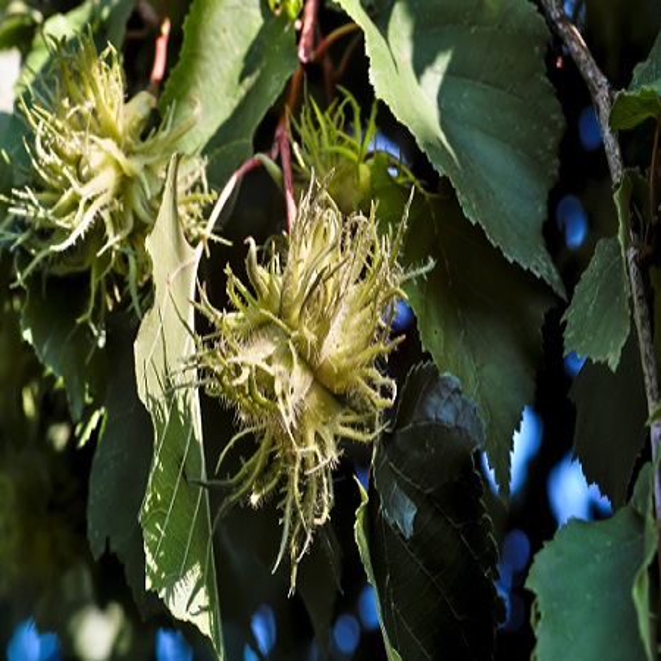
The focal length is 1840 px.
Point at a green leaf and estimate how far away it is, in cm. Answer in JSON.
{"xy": [175, 435], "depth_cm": 34.3}
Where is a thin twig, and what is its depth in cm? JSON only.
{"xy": [287, 169], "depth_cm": 36.7}
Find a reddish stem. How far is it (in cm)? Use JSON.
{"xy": [160, 53], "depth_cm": 41.9}
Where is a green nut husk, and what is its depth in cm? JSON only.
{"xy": [304, 360], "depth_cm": 32.7}
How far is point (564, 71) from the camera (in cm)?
41.3
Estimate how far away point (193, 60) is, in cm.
39.9
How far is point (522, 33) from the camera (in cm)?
38.3
